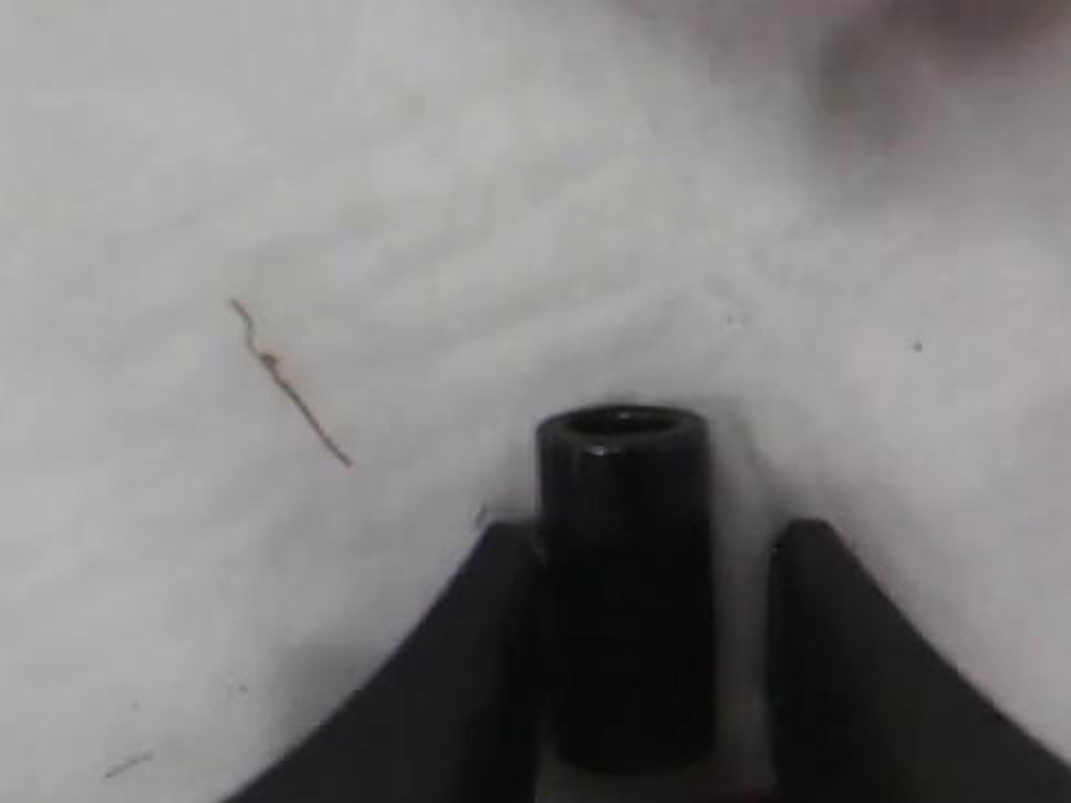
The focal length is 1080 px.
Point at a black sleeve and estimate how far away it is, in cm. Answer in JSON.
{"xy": [626, 580], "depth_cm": 10.3}
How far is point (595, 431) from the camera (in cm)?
11.1
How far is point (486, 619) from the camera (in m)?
0.089
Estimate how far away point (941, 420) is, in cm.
11.5
